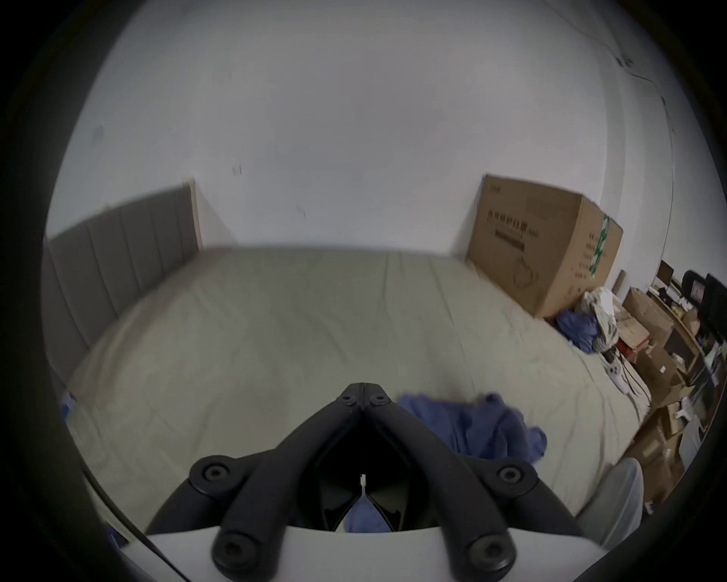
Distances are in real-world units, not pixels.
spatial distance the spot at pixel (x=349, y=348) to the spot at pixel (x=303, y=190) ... 79.2 centimeters.
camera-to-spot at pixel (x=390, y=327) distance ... 54.4 centimeters.
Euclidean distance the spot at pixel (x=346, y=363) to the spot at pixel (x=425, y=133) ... 103.6 centimeters.
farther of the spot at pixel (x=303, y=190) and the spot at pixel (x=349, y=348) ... The spot at pixel (x=303, y=190).
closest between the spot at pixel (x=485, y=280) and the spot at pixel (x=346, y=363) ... The spot at pixel (x=346, y=363).
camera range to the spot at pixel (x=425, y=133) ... 81.7 centimeters.
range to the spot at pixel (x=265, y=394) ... 33.6 centimeters.
